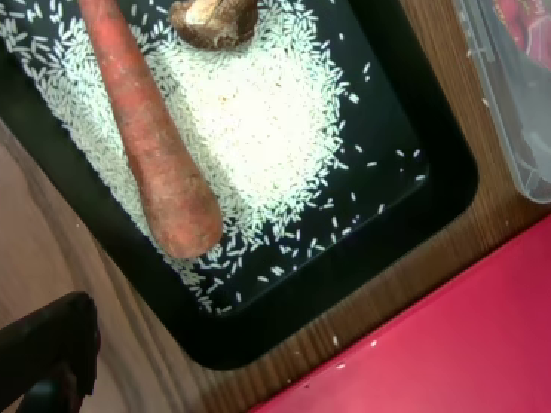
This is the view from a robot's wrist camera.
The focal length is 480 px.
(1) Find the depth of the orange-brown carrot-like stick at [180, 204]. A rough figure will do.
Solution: 228 mm.
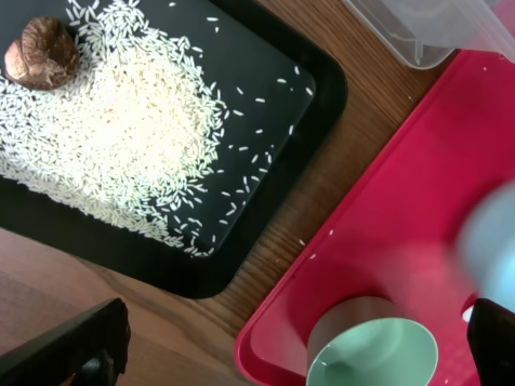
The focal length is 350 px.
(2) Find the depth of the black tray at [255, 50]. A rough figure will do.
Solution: 232 mm.
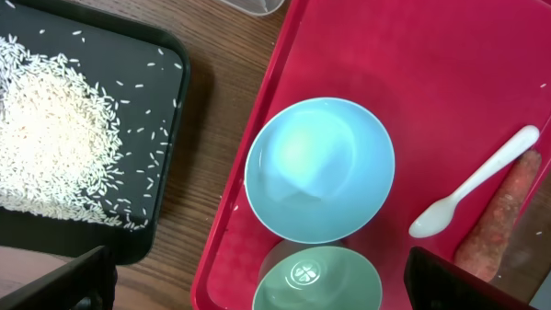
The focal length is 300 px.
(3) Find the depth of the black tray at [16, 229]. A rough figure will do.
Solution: 246 mm.
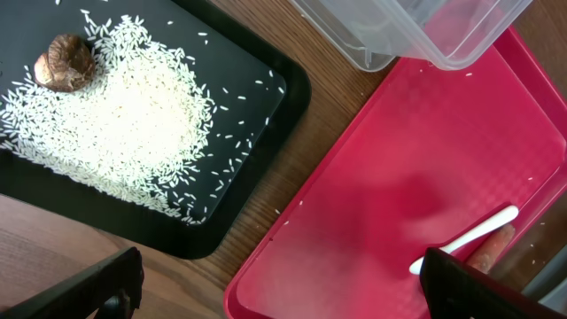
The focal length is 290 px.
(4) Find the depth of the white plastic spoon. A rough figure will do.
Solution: 363 mm.
